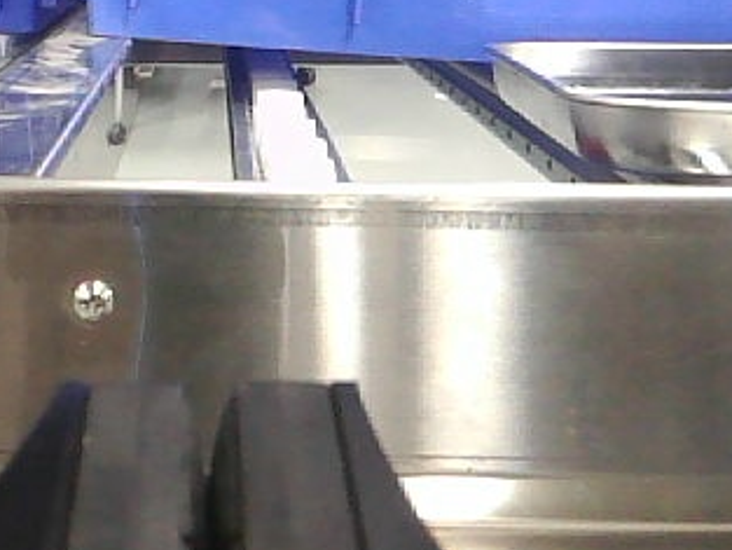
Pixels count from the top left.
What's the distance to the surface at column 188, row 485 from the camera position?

9.5 centimeters

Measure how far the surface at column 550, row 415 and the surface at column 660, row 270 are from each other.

4.0 centimeters

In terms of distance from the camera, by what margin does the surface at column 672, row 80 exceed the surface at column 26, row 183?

24.6 centimeters

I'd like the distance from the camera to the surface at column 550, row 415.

27.5 centimeters

